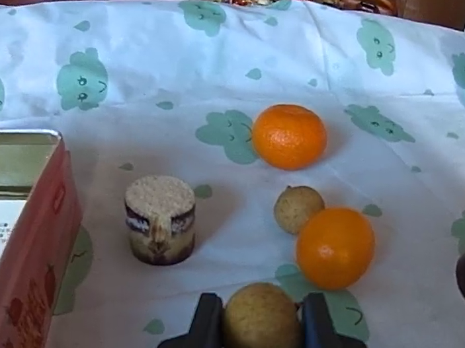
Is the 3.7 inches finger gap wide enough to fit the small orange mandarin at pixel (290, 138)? Yes
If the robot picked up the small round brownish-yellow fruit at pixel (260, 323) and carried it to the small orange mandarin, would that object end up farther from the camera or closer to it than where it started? Farther
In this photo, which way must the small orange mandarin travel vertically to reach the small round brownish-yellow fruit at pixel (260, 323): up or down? Down
